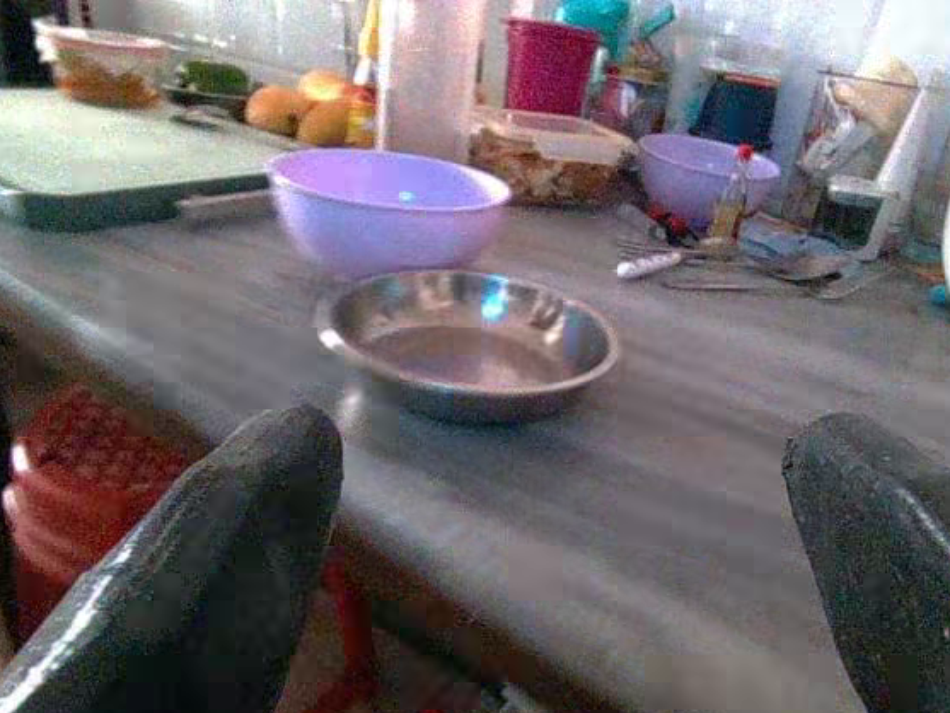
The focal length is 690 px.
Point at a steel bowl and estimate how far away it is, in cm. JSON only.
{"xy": [466, 342], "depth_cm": 33.6}
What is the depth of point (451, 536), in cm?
23.1
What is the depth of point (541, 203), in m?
0.641
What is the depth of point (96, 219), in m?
0.444
